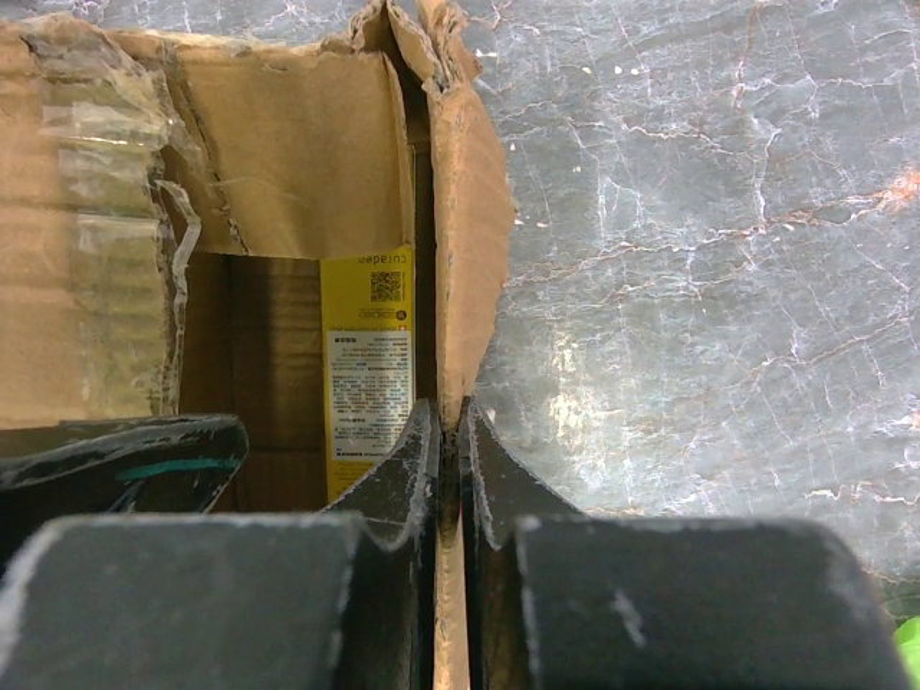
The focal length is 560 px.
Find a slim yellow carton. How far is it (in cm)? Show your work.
Pixel: (367, 374)
Edges: (324, 374), (413, 371)
Size in the image = √((413 − 324)² + (374 − 371)²) = 89 px
True size ≈ 3.6 cm
Distance from the camera = focal length × true size ÷ size in the image = 560 × 3.6 ÷ 89 = 22.7 cm
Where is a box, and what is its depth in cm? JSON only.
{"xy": [288, 158], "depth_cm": 13.7}
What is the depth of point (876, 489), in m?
0.26
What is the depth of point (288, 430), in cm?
25.3
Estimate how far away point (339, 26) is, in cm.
24.6
